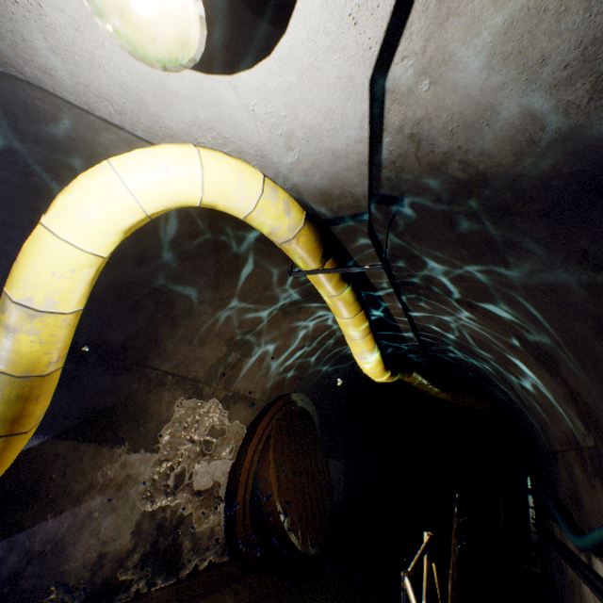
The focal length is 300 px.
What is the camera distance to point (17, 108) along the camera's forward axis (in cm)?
236

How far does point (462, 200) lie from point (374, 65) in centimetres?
109

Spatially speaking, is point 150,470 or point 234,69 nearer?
point 234,69

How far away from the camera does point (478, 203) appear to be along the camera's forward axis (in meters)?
2.11

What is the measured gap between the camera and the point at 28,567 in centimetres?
283

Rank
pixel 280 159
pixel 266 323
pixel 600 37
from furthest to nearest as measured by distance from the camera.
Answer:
1. pixel 266 323
2. pixel 280 159
3. pixel 600 37

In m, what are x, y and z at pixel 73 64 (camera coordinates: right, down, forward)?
(-1.46, -1.52, 1.93)

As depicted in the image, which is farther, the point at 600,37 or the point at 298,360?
the point at 298,360

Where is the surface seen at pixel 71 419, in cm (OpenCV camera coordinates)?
(-243, 125, 318)

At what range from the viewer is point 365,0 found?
1388mm

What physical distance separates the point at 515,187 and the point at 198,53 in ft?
6.07

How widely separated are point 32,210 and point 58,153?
66 cm

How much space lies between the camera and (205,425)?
453 centimetres

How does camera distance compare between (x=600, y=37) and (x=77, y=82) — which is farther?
(x=77, y=82)

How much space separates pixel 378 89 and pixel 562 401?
3.28 meters

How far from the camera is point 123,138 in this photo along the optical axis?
251 centimetres

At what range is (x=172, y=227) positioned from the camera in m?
3.17

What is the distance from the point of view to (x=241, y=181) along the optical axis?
2215 millimetres

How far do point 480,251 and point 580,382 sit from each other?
50.8 inches

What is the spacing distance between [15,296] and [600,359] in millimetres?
3716

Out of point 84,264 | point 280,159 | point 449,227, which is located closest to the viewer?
point 84,264

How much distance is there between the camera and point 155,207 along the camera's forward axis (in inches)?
79.6

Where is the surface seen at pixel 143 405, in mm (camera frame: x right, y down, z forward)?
(-1923, 1269, 3674)
